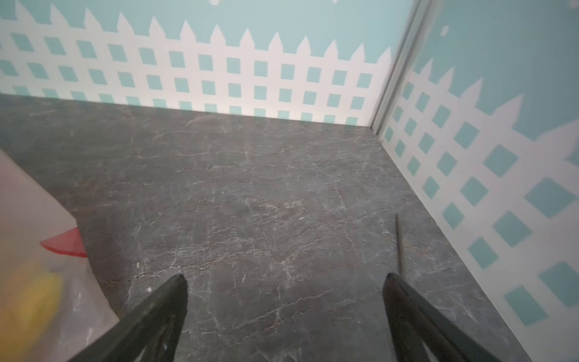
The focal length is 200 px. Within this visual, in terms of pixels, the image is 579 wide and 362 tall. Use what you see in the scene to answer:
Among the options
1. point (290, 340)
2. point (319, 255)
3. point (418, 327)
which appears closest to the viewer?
point (418, 327)

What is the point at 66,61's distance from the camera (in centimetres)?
43.2

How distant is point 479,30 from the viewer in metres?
0.292

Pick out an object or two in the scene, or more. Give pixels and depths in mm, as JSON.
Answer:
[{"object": "bare grey marbled tabletop", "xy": [266, 188], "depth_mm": 304}]

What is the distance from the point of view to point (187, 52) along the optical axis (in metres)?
0.430

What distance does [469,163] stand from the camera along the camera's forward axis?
11.67 inches

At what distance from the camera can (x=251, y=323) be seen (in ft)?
0.585

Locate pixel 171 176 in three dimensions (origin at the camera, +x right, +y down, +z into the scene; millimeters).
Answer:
(-169, 4, 301)

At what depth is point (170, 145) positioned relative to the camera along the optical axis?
0.356 m

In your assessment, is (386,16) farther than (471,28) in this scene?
Yes

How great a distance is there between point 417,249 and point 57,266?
349mm

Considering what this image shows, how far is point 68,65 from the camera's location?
0.437 metres

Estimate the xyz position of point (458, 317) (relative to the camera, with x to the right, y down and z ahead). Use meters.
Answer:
(0.171, 0.133, 0.200)

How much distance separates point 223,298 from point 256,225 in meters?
0.083

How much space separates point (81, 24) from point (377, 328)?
0.668m

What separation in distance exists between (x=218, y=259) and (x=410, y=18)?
20.59 inches

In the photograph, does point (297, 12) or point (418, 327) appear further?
point (297, 12)

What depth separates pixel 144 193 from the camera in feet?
0.892
